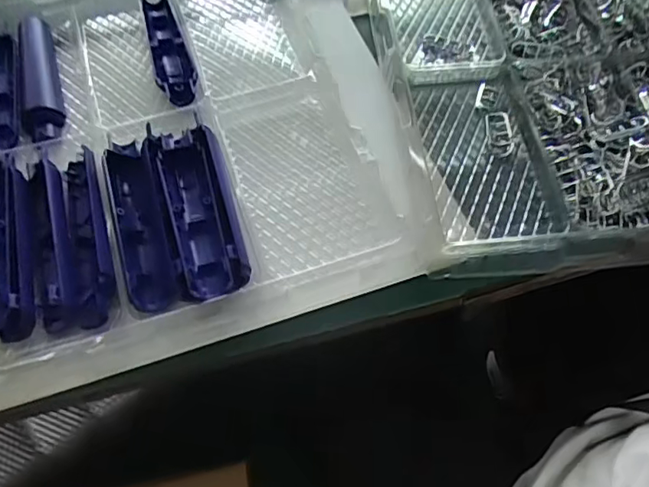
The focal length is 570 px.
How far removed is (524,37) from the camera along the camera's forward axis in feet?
1.795

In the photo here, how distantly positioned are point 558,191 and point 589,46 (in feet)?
0.593

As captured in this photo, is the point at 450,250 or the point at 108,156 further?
the point at 108,156

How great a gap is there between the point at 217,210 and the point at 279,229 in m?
0.054

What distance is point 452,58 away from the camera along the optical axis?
54.6cm

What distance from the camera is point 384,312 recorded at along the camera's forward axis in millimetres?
430

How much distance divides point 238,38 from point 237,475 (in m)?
0.444

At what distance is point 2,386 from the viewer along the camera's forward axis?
1.301ft

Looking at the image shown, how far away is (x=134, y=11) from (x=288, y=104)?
9.44 inches

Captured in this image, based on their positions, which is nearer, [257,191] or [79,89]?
[257,191]

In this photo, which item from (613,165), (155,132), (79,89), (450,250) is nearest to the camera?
(450,250)

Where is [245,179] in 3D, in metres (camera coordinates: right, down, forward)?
(-0.068, -0.055, 0.499)

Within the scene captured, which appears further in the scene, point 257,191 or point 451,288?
point 257,191

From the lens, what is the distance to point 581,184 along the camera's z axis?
1.490ft

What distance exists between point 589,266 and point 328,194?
8.47 inches

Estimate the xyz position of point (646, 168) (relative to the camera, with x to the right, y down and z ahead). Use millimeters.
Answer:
(264, -62, 466)

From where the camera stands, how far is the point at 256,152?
20.37 inches

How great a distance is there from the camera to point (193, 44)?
2.003 ft

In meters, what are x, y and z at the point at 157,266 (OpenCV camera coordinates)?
(-0.124, 0.017, 0.431)

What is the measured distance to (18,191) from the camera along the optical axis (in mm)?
470

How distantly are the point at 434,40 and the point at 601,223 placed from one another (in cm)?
23.8

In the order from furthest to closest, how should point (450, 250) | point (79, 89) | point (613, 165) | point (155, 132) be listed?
1. point (79, 89)
2. point (155, 132)
3. point (613, 165)
4. point (450, 250)

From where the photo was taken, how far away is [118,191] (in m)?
0.486
